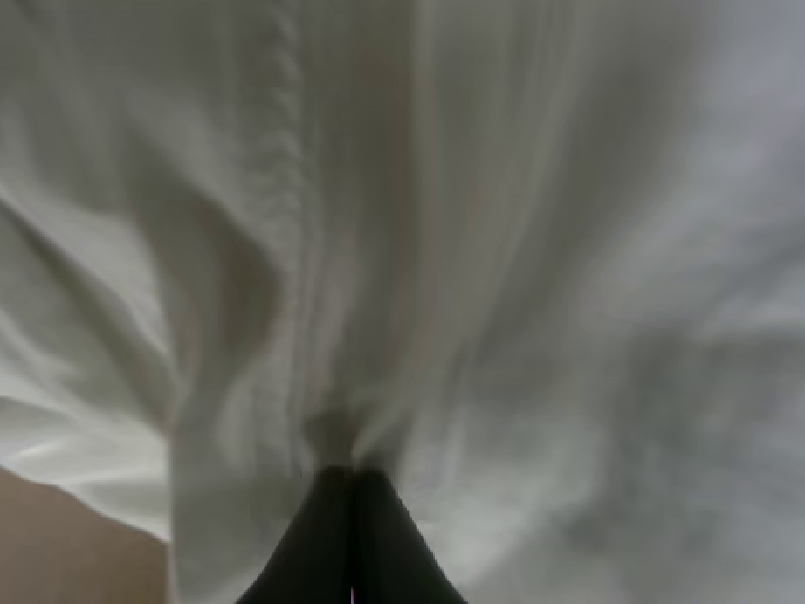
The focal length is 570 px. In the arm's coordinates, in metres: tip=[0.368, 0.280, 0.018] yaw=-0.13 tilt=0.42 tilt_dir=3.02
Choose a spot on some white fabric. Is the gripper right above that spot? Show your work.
White fabric: pixel (458, 229)
Going straight down, the gripper lands at: (390, 430)
Gap right in the picture ≈ 0.009 m
Gap up in the picture ≈ 0.041 m
Picture right, in the arm's axes = (cos(yaw), sin(yaw)) = (cos(-0.13), sin(-0.13)) = (0.992, -0.130)
Picture up, in the arm's axes = (-sin(yaw), cos(yaw)) = (0.130, 0.992)
Move = gap right * picture right + gap up * picture up = 0.009 * (0.992, -0.130) + 0.041 * (0.130, 0.992) = (0.014, 0.040) m
New position = tip + move = (0.368, 0.280) + (0.014, 0.040) = (0.382, 0.320) m
Length of the move = sqrt(0.014^2 + 0.040^2) = 0.042 m
Lined up (within 0.02 m)? 0.042 >= 0.02, so no
